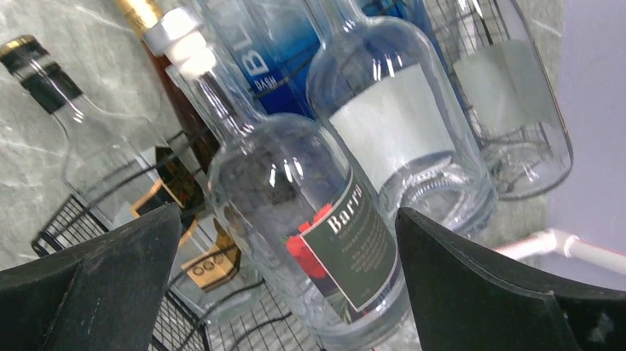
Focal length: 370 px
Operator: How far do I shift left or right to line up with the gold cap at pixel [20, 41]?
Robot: 0.19 m to the left.
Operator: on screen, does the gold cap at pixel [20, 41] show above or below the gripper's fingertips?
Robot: Above.
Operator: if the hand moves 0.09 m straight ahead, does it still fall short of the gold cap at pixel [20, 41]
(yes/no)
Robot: Yes.
